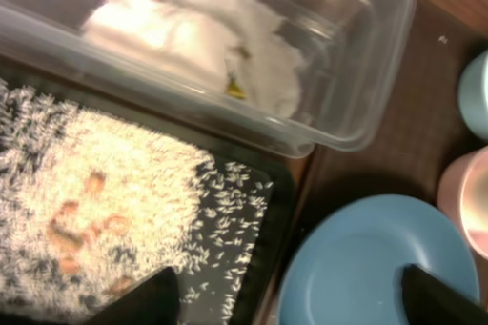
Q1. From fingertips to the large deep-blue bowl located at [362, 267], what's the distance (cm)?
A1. 23.6 centimetres

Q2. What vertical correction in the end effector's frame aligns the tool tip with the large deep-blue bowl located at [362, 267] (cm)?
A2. down: 15.0 centimetres

